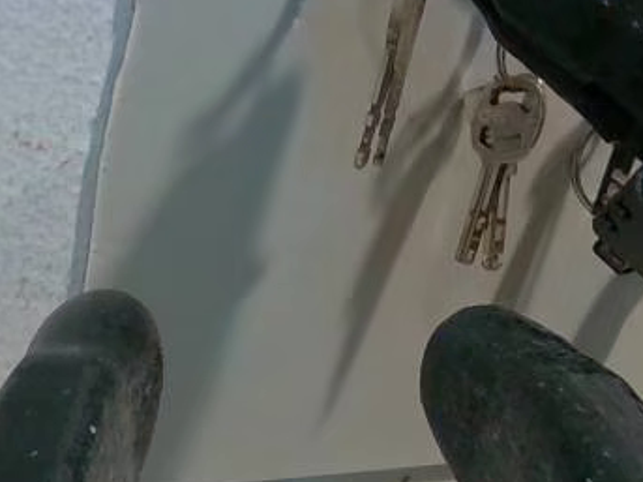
What's the distance to pixel (87, 115) from the camera position? Round it. Reply in plain English.
Pixel (87, 115) sits about 18 cm away.
Taking 44 cm as the threshold, is pixel (55, 265) beyond it from the camera? Reply YES or NO.
NO
Tell me if pixel (23, 409) is farther away than pixel (14, 150). Reply YES or NO.
NO
Estimate the extra distance from the camera to pixel (308, 451) compared with pixel (542, 340). Round it. Reply in plain English.
Pixel (308, 451) sits 17 cm further back.
Measure the straight-line distance from pixel (542, 340) to pixel (55, 265). Round it. Reply in plain English.
Just about 14 cm.
